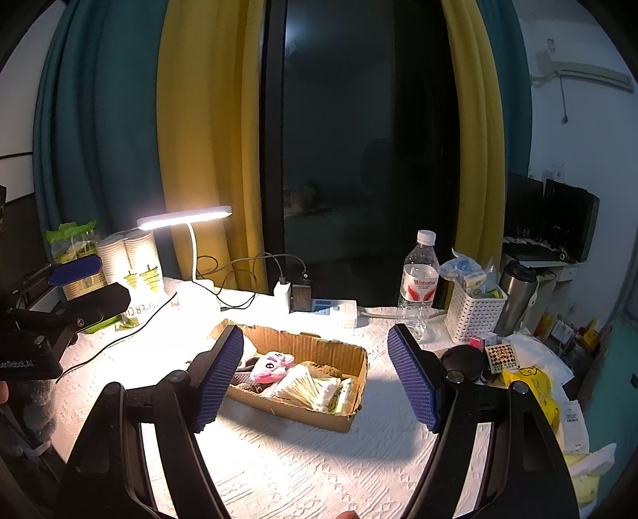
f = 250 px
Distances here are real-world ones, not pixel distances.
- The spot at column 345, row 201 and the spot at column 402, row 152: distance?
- About 297 millimetres apart.
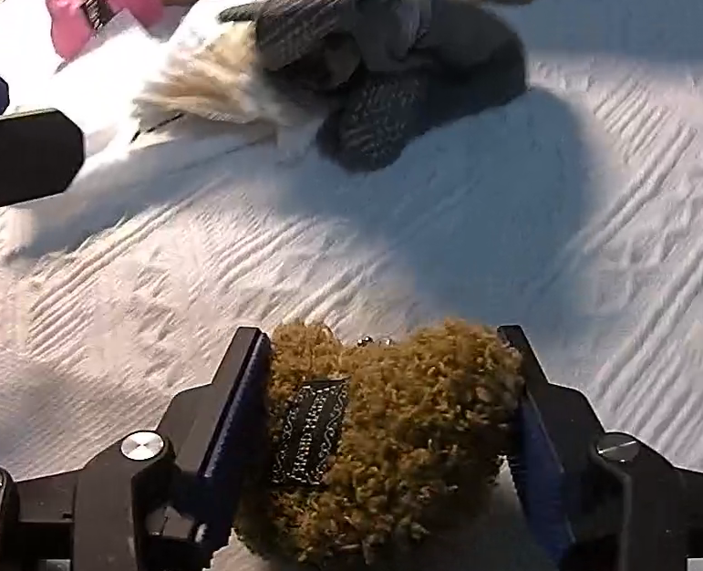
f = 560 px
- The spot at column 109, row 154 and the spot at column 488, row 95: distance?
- About 147 millimetres apart.
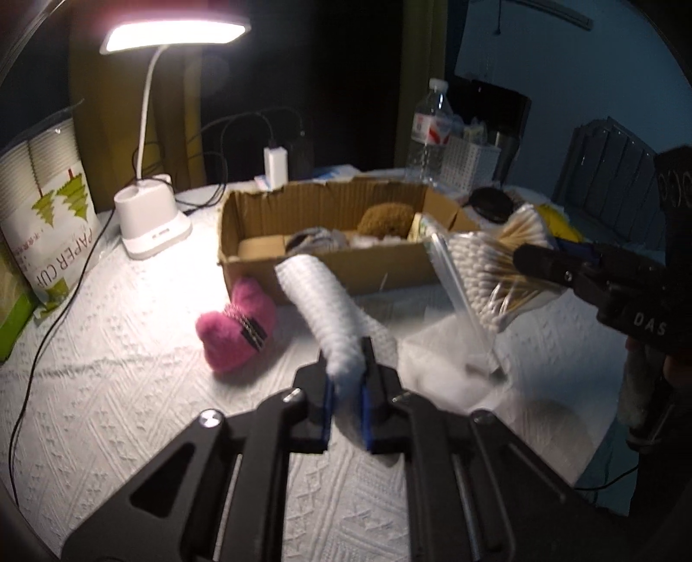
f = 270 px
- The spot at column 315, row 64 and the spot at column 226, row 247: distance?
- About 767 millimetres apart.
